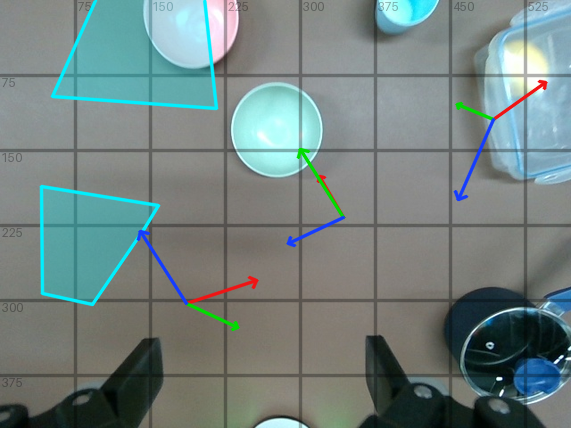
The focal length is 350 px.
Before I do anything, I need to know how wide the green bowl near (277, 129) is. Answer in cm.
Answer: Approximately 14.0 centimeters
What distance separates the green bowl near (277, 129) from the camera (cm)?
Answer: Approximately 55.4 centimeters
